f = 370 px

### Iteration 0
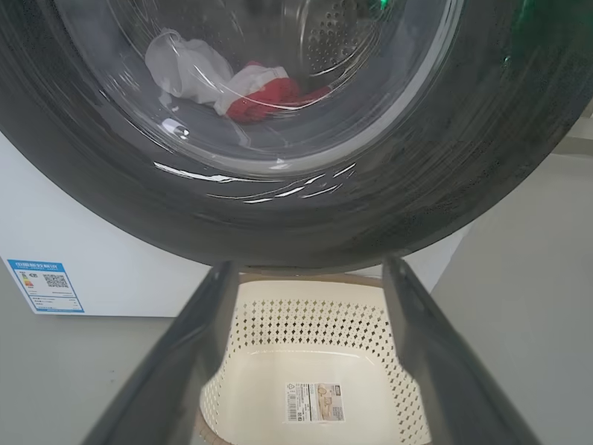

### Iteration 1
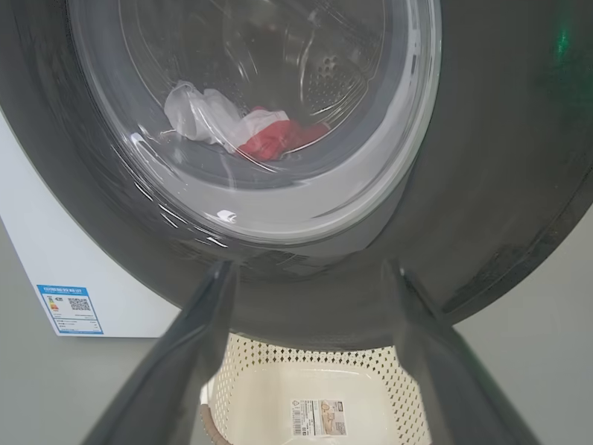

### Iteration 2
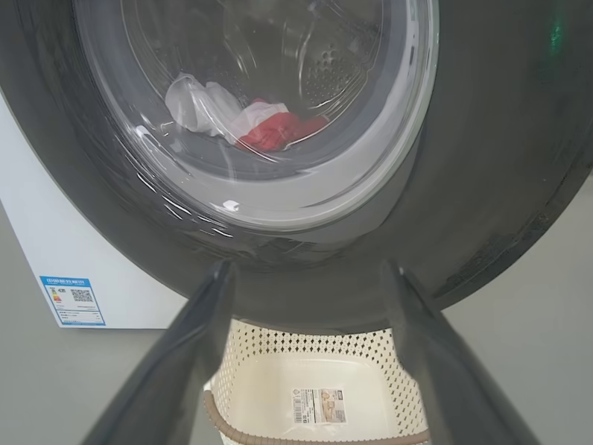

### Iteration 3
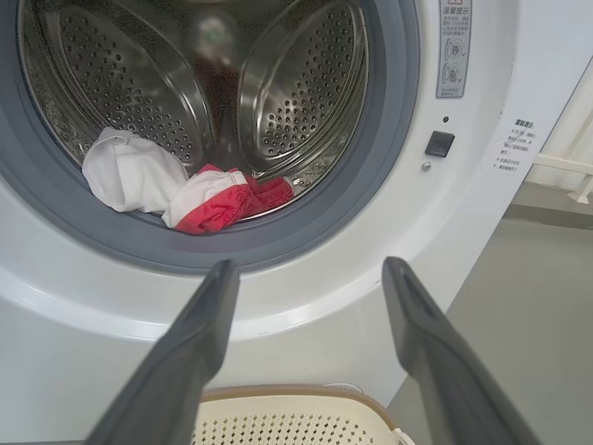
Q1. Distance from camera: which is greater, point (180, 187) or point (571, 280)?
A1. Point (571, 280).

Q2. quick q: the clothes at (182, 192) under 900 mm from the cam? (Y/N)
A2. Y.

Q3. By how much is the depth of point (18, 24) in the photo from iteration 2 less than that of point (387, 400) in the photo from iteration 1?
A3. 236 mm.

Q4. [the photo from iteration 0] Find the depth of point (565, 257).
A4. 844 mm.

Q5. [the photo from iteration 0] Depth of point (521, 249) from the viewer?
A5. 847 mm.

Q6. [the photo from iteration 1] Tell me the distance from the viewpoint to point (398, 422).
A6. 517 mm.

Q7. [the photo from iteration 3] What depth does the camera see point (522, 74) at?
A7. 284 mm.

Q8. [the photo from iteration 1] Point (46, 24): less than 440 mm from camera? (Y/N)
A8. Y.

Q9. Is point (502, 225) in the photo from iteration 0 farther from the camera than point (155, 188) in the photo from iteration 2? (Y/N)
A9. Y.

